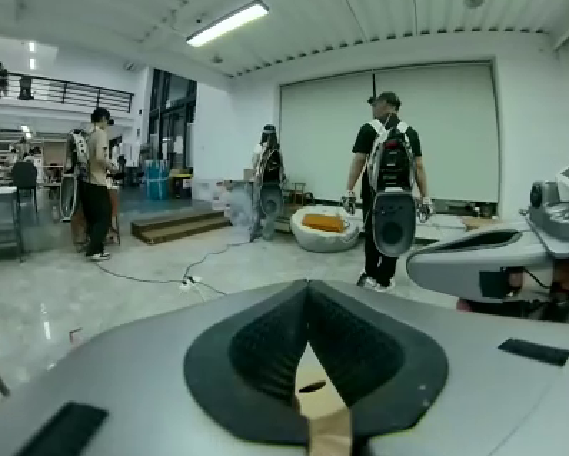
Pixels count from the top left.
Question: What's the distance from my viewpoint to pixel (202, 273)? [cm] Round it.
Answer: 217 centimeters

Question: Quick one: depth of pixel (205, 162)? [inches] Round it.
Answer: 188 inches

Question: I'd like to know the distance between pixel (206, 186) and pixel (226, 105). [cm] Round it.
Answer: 184 centimeters

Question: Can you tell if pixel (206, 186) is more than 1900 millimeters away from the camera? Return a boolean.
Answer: true

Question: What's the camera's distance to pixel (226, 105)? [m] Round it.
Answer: 4.07 meters

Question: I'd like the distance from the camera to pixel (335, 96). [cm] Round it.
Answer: 304 centimeters

